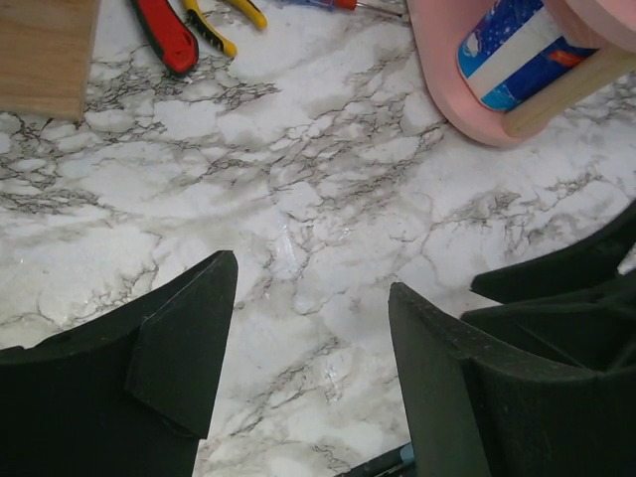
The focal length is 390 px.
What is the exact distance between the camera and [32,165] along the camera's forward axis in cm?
32.9

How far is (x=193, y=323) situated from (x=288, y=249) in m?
0.268

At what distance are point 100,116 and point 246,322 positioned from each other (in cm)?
23.0

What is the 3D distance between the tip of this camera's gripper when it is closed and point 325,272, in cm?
23.5

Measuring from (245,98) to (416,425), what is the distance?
362mm

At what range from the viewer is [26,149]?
0.330 metres

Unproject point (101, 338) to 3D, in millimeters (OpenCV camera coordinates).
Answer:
(-45, 19, 79)

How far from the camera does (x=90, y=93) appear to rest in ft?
1.160

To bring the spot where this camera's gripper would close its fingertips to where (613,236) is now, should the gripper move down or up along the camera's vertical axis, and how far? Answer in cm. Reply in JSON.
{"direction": "up", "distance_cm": 2.3}

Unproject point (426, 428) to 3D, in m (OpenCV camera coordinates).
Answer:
(0.027, 0.047, 0.099)

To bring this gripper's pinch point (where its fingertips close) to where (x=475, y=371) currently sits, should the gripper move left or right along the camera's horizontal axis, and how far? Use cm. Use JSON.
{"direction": "right", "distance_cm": 3.5}

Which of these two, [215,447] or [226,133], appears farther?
[226,133]

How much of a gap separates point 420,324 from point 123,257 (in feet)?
0.999

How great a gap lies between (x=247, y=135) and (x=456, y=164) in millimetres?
239

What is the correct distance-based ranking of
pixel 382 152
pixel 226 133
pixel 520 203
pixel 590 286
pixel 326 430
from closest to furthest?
pixel 590 286 < pixel 326 430 < pixel 226 133 < pixel 382 152 < pixel 520 203

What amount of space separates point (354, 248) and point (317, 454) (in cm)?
19.5

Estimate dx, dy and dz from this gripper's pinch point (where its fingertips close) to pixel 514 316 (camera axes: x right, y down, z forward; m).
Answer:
(0.122, 0.025, 0.082)

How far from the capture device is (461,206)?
0.442 m

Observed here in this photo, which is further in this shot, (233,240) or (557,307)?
(233,240)

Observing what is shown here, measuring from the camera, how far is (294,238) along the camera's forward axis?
38.1 cm

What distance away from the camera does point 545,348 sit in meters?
0.228

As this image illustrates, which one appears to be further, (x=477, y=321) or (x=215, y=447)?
(x=215, y=447)

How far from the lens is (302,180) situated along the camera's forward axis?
394 mm

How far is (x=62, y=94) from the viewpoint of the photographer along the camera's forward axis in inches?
13.14

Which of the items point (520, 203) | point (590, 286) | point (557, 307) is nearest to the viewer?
point (557, 307)

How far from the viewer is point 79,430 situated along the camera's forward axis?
5.9cm

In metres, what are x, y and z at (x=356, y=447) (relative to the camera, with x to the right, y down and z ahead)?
(0.033, 0.190, 0.360)
